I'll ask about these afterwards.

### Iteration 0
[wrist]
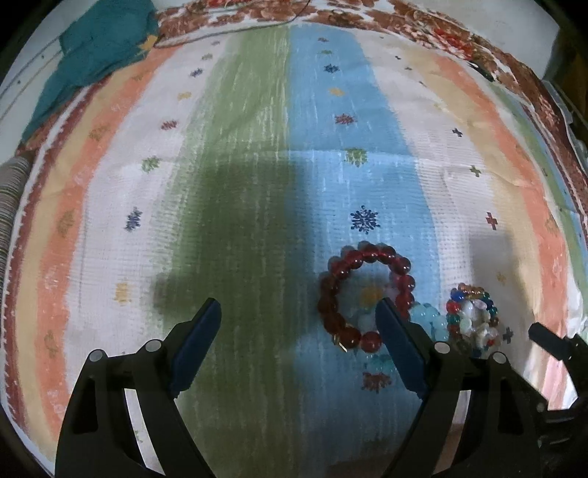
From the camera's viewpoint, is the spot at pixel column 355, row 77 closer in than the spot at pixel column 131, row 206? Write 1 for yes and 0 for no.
0


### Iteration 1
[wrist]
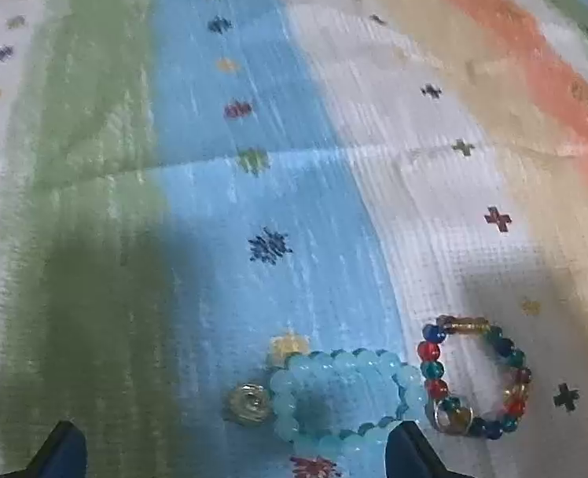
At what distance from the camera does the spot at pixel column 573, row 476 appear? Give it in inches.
7.8

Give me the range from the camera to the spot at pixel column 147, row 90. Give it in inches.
12.8

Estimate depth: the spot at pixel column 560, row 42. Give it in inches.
18.4


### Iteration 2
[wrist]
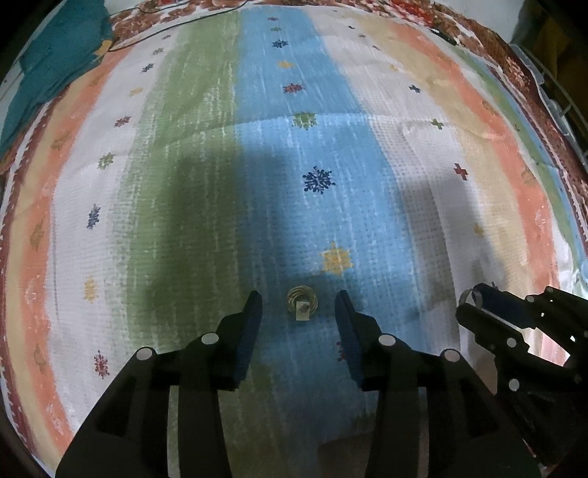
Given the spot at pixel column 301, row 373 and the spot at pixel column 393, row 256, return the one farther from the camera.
spot at pixel column 393, row 256

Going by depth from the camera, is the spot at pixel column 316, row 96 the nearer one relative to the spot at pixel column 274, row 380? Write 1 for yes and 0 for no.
0

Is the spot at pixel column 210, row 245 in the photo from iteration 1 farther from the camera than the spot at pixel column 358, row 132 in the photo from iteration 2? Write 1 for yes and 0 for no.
1

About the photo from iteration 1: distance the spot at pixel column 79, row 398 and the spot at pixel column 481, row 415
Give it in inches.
7.6

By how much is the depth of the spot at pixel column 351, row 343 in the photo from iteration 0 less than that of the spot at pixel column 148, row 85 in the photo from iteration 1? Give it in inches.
8.1

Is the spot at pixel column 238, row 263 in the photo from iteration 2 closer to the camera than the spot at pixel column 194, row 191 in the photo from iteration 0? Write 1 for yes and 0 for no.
1

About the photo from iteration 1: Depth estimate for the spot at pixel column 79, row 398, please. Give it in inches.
7.7

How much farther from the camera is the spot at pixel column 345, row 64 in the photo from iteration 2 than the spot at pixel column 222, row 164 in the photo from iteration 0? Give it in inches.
1.1

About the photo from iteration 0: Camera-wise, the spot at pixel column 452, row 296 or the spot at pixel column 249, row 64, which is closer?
spot at pixel column 452, row 296

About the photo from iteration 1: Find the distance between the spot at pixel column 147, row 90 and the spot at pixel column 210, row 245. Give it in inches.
5.7

